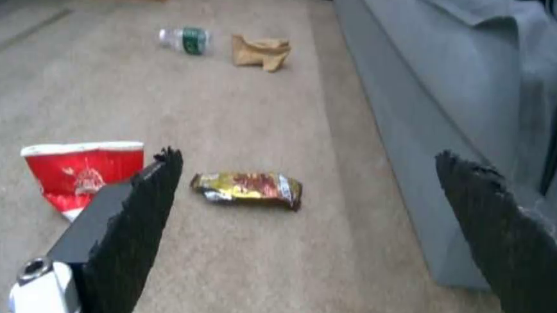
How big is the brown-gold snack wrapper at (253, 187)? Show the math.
Actual size ≈ 20.4 cm
Edge pixels: (191, 181), (301, 193)
Apparent size = sqrt((301 - 191)^2 + (193 - 181)^2) = 111 px
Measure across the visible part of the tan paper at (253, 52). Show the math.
Actual size ≈ 17.1 cm
Edge pixels: (232, 51), (286, 56)
Apparent size = sqrt((286 - 232)^2 + (56 - 51)^2) = 54 px
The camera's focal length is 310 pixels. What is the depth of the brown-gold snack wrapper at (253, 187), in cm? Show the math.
Depth = focal length * actual size / apparent size = 310 * 20.4 / 111 = 57.0 cm
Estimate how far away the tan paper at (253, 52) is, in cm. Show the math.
Depth = focal length * actual size / apparent size = 310 * 17.1 / 54 = 98.2 cm
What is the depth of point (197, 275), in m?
0.449
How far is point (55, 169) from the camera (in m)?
0.475
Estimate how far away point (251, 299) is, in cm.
43.2
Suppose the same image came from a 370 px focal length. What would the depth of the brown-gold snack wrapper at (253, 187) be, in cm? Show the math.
Depth = focal length * actual size / apparent size = 370 * 20.4 / 111 = 68.0 cm
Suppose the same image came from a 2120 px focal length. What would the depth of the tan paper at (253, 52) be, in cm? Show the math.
Depth = focal length * actual size / apparent size = 2120 * 17.1 / 54 = 671.3 cm
